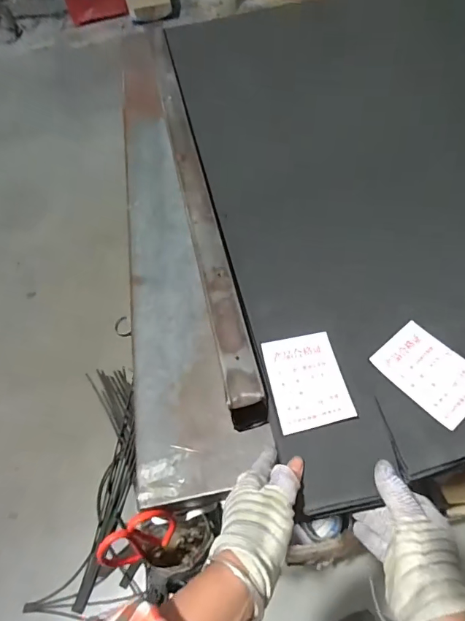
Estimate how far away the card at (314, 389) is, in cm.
45.7
